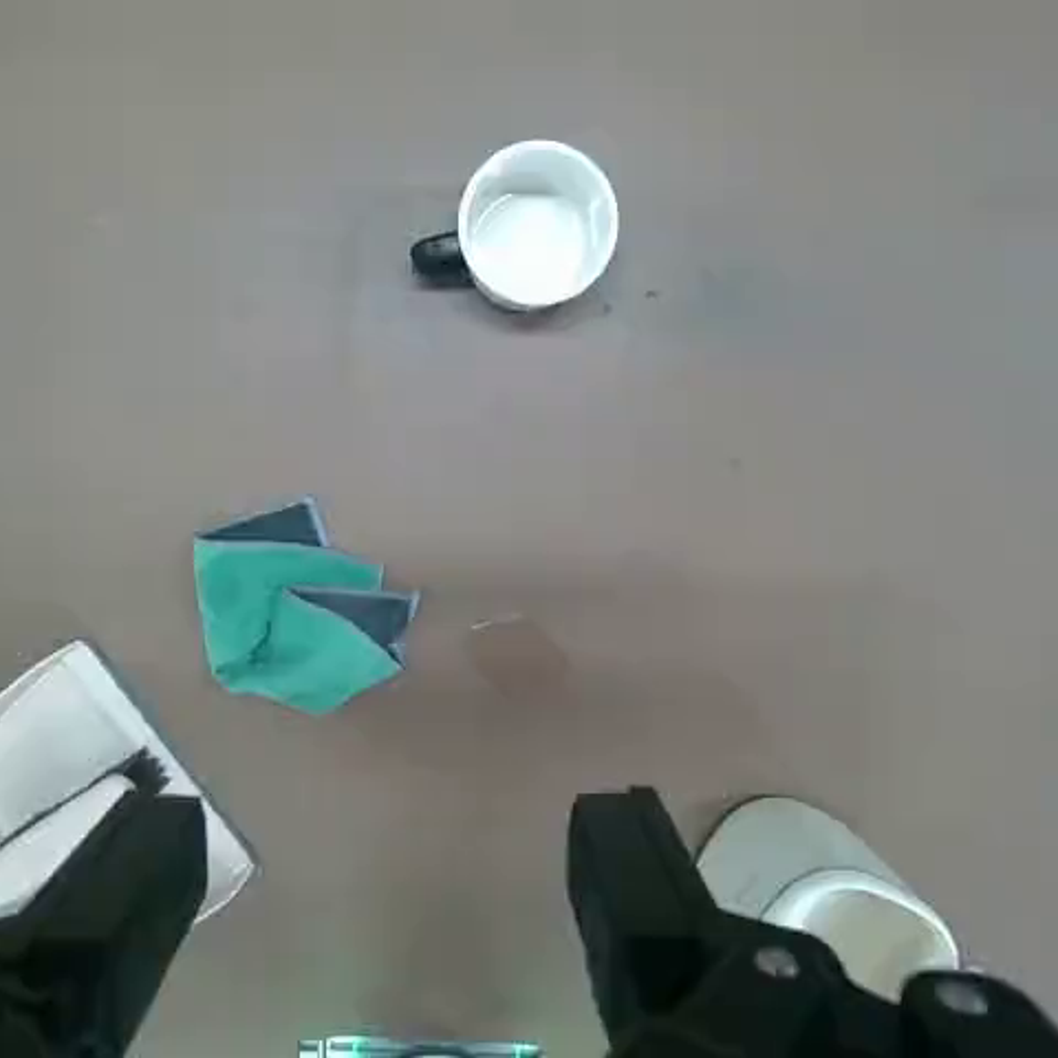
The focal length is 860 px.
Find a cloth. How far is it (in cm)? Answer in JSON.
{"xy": [285, 620], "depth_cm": 62.0}
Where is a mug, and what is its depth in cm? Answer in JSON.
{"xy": [538, 223], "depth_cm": 57.8}
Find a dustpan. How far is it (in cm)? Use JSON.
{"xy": [49, 772], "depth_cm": 65.2}
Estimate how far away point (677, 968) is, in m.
0.095
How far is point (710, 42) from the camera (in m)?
0.568
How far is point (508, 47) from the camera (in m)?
0.568
